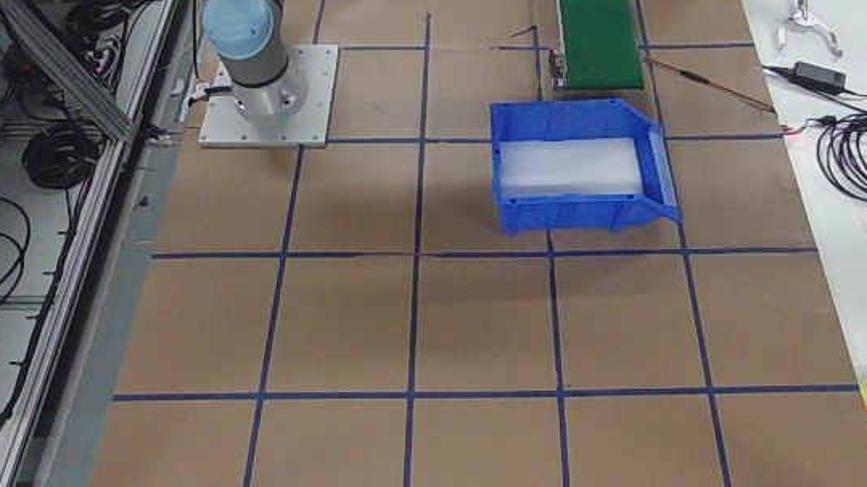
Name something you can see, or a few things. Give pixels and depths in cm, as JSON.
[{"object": "red black wire pair", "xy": [690, 76], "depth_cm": 125.4}, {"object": "reacher grabber tool", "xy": [801, 16], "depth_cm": 142.5}, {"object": "black power adapter", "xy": [829, 79], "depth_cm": 131.5}]
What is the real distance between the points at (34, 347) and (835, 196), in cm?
203.2
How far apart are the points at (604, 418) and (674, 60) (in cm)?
74.9
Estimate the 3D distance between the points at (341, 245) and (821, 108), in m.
1.061
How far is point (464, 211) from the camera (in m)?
1.103
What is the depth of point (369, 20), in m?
1.341
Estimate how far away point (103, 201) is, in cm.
187.3
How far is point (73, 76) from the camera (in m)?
1.725
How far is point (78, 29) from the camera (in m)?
2.157
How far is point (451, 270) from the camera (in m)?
1.049
